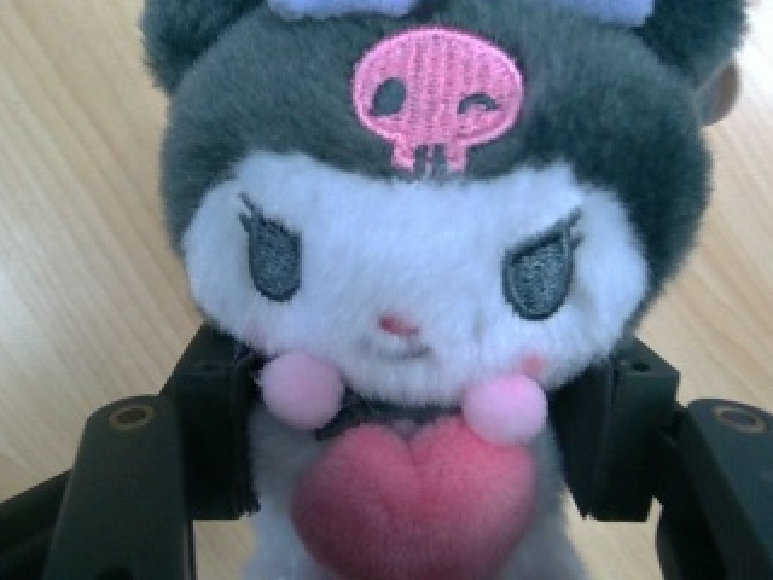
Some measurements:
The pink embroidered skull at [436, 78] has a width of 1.6cm.
